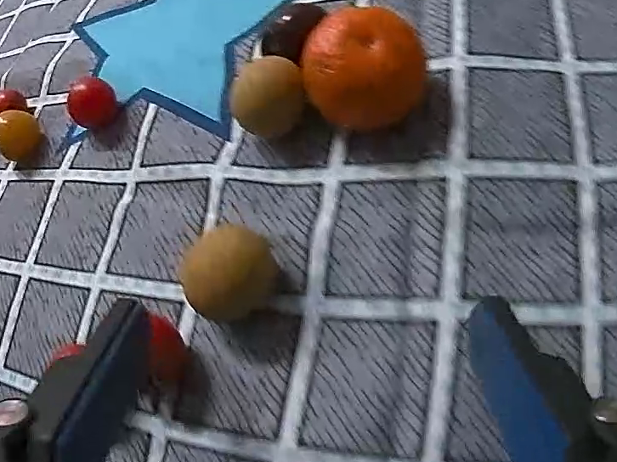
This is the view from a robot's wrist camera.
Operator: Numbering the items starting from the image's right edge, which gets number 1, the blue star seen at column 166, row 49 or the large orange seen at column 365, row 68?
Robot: the large orange
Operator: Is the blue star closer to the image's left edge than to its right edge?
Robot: yes
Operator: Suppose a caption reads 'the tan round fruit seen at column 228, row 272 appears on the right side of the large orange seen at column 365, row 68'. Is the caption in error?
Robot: yes
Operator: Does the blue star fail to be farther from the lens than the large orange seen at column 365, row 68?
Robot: no
